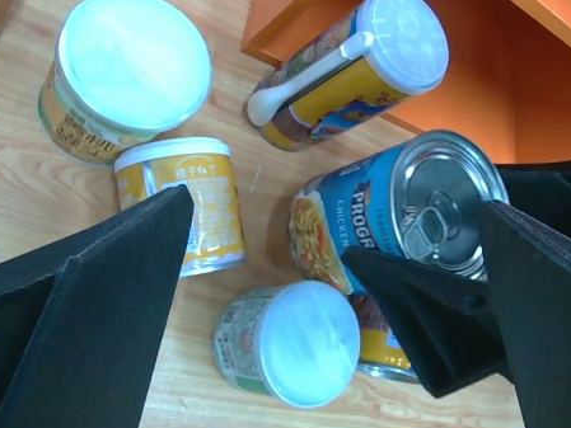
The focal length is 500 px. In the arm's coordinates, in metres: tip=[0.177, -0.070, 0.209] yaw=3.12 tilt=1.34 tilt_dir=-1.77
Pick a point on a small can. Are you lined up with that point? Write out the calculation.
Small can: pixel (407, 202)
Going straight down, the gripper lands at: (136, 280)
Offset right in the picture ≈ 0.079 m
Offset up in the picture ≈ 0.030 m
Picture right, in the arm's axes = (cos(yaw), sin(yaw)) = (cos(3.12), sin(3.12)) = (-1.000, 0.022)
Picture up, in the arm's axes = (-sin(yaw), cos(yaw)) = (-0.022, -1.000)
Move = offset right × picture right + offset up × picture up = 0.079 × (-1.000, 0.022) + 0.030 × (-0.022, -1.000) = (-0.080, -0.028) m
Target = tip + move = (0.177, -0.070) + (-0.080, -0.028) = (0.097, -0.098) m
Length of the move = √((-0.080)² + (-0.028)²) = 0.085 m
Lined up (within 0.02 m)? 0.085 ≥ 0.02, so no
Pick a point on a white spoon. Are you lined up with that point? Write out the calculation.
White spoon: pixel (266, 103)
Going straight down, the gripper lands at: (136, 280)
Offset right in the picture ≈ 0.052 m
Offset up in the picture ≈ 0.120 m
Picture right, in the arm's axes = (cos(yaw), sin(yaw)) = (cos(3.12), sin(3.12)) = (-1.000, 0.022)
Picture up, in the arm's axes = (-sin(yaw), cos(yaw)) = (-0.022, -1.000)
Move = offset right × picture right + offset up × picture up = 0.052 × (-1.000, 0.022) + 0.120 × (-0.022, -1.000) = (-0.055, -0.119) m
Target = tip + move = (0.177, -0.070) + (-0.055, -0.119) = (0.122, -0.189) m
Length of the move = √((-0.055)² + (-0.119)²) = 0.131 m
Lined up (within 0.02 m)? 0.131 ≥ 0.02, so no
